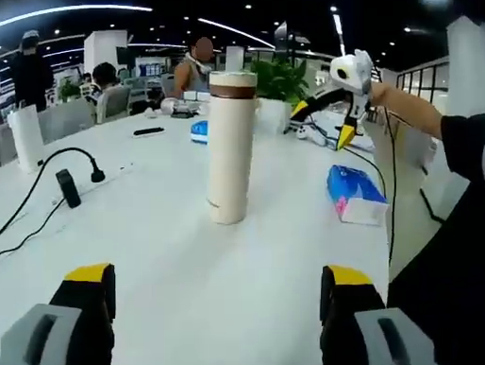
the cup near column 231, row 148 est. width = 5.5 cm
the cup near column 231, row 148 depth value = 24.7 cm
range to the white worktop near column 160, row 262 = 23.5 cm
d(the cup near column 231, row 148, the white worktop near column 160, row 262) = 17.4 cm
